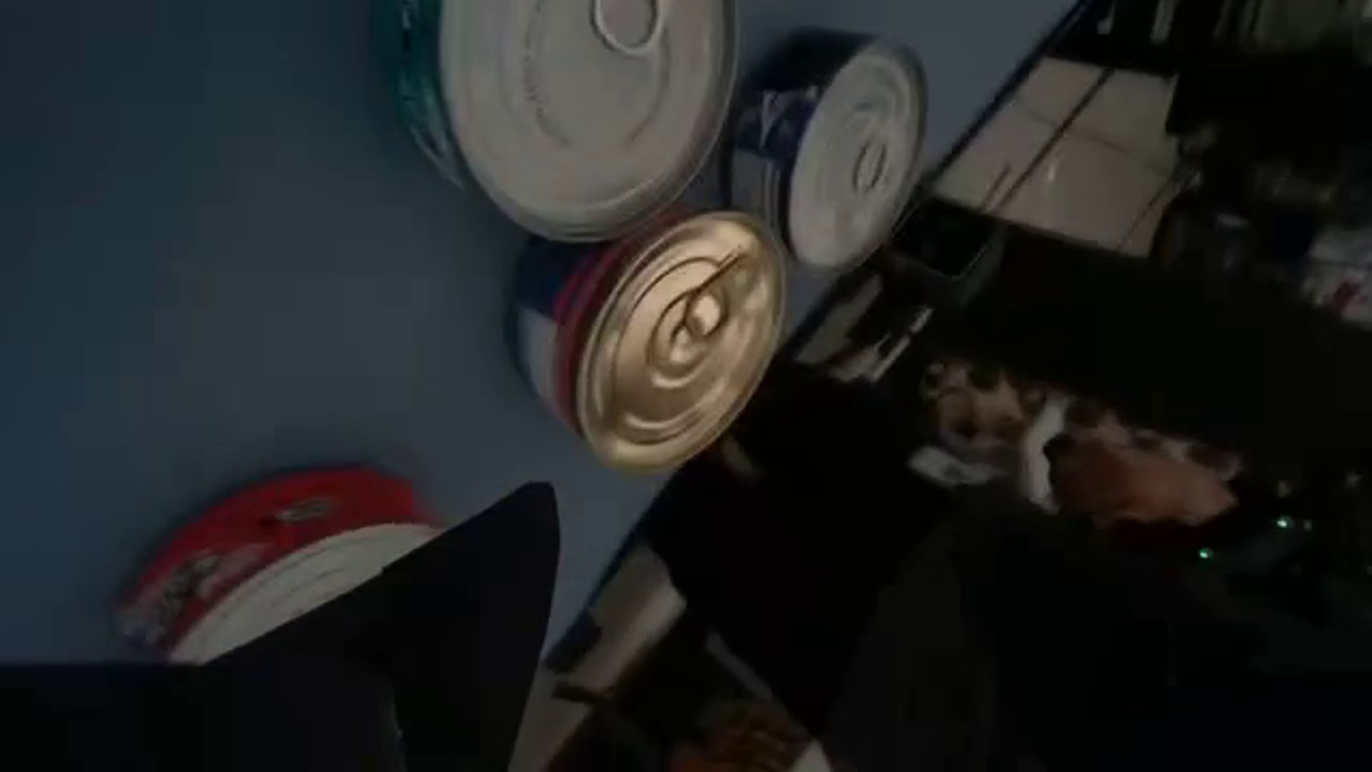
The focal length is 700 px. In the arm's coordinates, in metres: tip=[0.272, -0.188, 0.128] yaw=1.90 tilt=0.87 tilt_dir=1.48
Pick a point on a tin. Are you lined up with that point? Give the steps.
Tin: at (646, 320)
Spot straight below the gripper: (368, 260)
Offset right in the picture ~ 0.053 m
Offset up in the picture ~ -0.023 m
Picture right, in the arm's axes = (cos(yaw), sin(yaw)) = (cos(1.90), sin(1.90)) = (-0.323, 0.946)
Picture up, in the arm's axes = (-sin(yaw), cos(yaw)) = (-0.946, -0.323)
Move = offset right * picture right + offset up * picture up = 0.053 * (-0.323, 0.946) + (-0.023) * (-0.946, -0.323) = (0.005, 0.058) m
Target = tip + move = (0.272, -0.188) + (0.005, 0.058) = (0.277, -0.130) m
Distance to move = sqrt(0.005**2 + 0.058**2) = 0.058 m
Lined up (within 0.02 m)? 0.058 >= 0.02, so no
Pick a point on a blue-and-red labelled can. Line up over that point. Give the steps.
Blue-and-red labelled can: at (826, 129)
Spot straight below the gripper: (368, 260)
Offset right in the picture ~ 0.143 m
Offset up in the picture ~ 0.008 m
Picture right, in the arm's axes = (cos(yaw), sin(yaw)) = (cos(1.90), sin(1.90)) = (-0.323, 0.946)
Picture up, in the arm's axes = (-sin(yaw), cos(yaw)) = (-0.946, -0.323)
Move = offset right * picture right + offset up * picture up = 0.143 * (-0.323, 0.946) + 0.008 * (-0.946, -0.323) = (-0.054, 0.133) m
Target = tip + move = (0.272, -0.188) + (-0.054, 0.133) = (0.218, -0.055) m
Distance to move = sqrt((-0.054)**2 + 0.133**2) = 0.144 m
Lined up already (within 0.02 m)? 0.144 >= 0.02, so no
